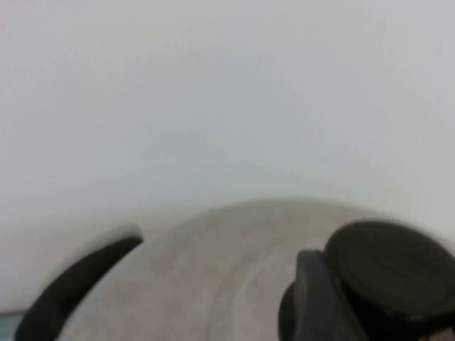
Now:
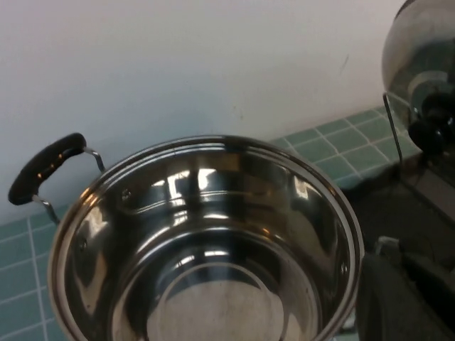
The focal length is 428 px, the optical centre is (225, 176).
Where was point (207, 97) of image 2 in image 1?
[289, 175]
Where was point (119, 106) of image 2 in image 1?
[177, 172]
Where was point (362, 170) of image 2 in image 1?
out of view
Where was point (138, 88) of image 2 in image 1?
[207, 152]
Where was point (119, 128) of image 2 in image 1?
[172, 197]
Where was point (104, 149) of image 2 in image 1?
[146, 220]
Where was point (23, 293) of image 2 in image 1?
out of view
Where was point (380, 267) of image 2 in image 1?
on the gripper
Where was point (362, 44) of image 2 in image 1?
out of view
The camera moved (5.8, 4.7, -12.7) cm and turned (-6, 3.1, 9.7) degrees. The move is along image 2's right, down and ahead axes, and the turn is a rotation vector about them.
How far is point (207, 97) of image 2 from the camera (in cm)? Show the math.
Same point in image 1: (289, 175)
Lens distortion: small
Corrected for the turn = (289, 175) rotated by (6, -3.1, -9.7) degrees = (261, 122)
Shift in x = 261 − 207 = 54 px
Pixels from centre = 261 − 225 = 36 px
Depth = (focal length × move right − pixels from centre × move ahead) ÷ shift = (428 × 5.8 − 36 × (-12.7)) ÷ 54 = (2482.4 − (-457.2)) ÷ 54 = 2939.6 ÷ 54 = 54.4 cm
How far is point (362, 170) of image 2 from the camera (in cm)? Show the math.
Same point in image 1: out of view, so can't triangulate
Depth ≈ 59.0 cm
